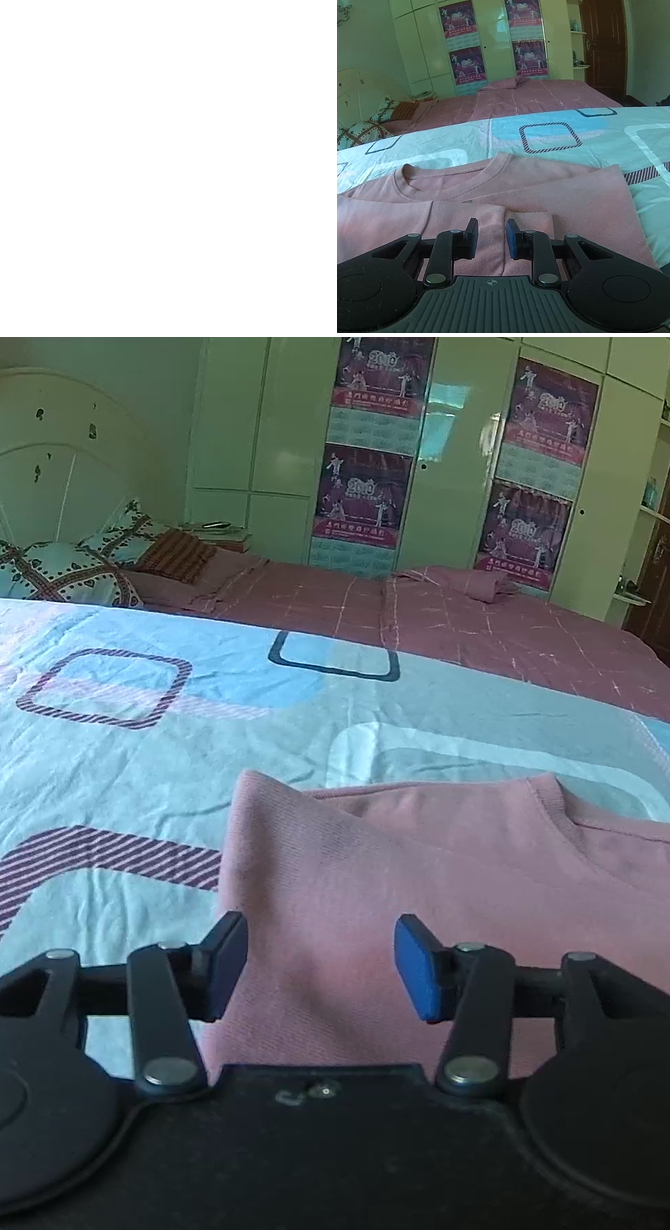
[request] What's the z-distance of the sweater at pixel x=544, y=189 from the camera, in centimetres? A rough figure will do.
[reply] 23
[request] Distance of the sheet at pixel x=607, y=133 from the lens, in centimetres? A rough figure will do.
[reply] 34
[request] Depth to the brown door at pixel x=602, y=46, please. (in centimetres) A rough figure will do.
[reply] 223
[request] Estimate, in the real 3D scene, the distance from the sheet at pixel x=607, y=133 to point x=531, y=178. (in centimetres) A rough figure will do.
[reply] 21
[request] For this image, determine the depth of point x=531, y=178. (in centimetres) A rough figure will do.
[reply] 26
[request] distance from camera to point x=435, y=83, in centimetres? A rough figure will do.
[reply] 214
